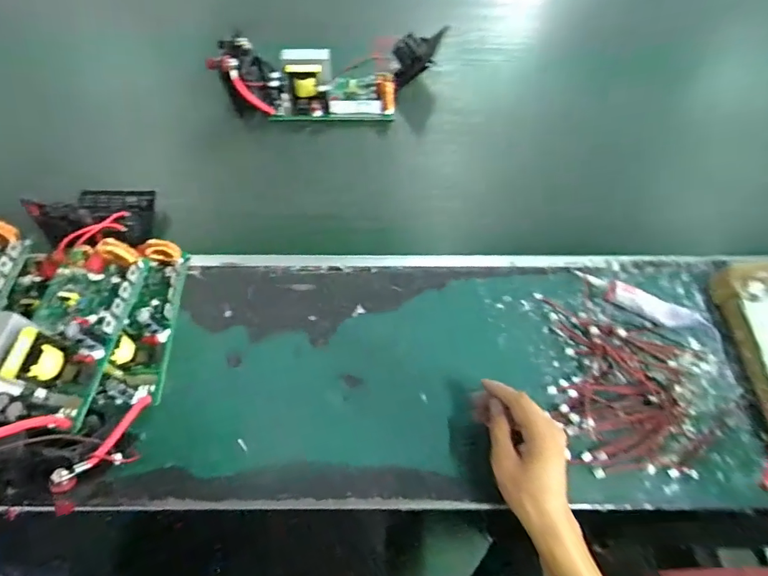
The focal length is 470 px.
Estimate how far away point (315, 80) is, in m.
0.669
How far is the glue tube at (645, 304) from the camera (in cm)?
52.2
